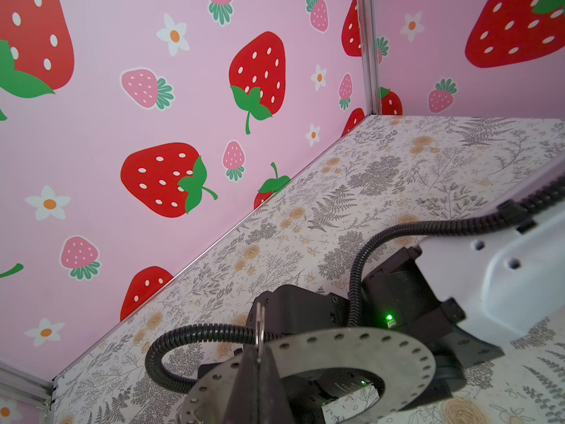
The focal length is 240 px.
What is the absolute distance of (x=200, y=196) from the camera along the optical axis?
0.593m

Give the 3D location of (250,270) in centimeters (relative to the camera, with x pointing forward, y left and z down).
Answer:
(51.6, 7.5, 12.2)

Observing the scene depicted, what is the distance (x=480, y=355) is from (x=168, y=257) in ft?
1.953

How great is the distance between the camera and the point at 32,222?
1.297 ft

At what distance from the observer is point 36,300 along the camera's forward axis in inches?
16.74

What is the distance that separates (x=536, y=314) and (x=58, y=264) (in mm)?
673

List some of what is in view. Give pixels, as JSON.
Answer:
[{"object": "grey ring", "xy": [352, 348]}]

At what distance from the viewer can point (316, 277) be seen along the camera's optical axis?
45.1cm

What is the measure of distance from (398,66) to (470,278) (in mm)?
792

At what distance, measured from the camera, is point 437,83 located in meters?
0.726

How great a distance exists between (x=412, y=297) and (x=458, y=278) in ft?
0.105

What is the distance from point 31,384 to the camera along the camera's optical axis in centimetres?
43.3

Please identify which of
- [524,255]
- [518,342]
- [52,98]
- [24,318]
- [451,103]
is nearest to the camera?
[524,255]

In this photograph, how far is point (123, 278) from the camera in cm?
52.3

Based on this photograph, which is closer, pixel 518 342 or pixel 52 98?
pixel 518 342

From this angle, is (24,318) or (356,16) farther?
(356,16)

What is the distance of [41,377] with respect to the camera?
1.506ft

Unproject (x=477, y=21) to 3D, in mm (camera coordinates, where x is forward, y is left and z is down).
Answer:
(601, -432, -398)
